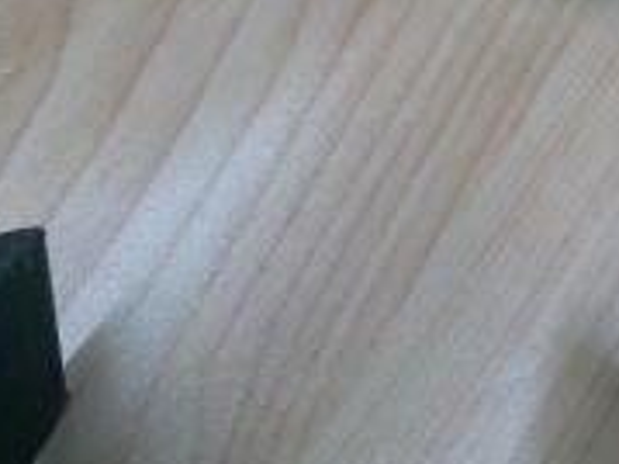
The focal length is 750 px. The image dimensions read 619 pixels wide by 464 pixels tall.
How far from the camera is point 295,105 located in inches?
4.79

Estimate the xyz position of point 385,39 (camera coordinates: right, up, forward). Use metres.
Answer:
(0.013, 0.032, 0.129)

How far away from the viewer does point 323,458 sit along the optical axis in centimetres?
9.4

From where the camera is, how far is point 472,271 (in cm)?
10.8

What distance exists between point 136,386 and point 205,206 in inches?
1.14

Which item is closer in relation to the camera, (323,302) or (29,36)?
(323,302)

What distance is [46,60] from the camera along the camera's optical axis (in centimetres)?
12.5

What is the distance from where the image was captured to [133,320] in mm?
103

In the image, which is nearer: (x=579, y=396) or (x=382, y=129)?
(x=579, y=396)

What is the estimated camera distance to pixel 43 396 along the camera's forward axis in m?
0.080

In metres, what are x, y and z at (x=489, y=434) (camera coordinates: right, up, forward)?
(0.023, -0.026, 0.096)

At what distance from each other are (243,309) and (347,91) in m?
0.041

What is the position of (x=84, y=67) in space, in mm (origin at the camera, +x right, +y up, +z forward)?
(-37, 27, 125)

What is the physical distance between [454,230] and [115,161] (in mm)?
52

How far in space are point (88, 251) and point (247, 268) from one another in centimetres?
2.3

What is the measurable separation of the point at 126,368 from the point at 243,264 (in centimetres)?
2.2

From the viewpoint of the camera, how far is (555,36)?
0.426ft

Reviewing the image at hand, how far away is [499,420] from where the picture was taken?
97 mm

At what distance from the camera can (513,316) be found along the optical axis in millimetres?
104

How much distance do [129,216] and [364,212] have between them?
0.035 m

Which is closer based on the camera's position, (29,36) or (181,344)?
(181,344)
